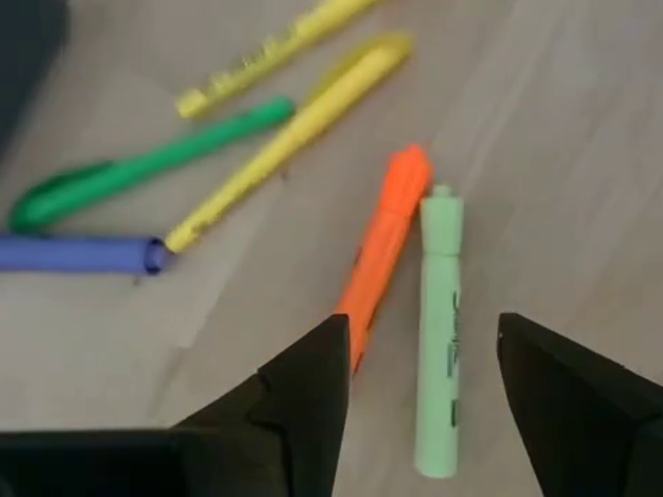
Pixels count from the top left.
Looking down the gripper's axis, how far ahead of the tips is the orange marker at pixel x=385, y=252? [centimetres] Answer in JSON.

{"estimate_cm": 9}

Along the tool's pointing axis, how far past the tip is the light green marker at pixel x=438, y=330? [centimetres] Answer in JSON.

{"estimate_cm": 7}

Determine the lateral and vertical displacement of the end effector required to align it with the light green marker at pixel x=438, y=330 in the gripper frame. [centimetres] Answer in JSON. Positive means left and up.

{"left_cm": -1, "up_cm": -4}

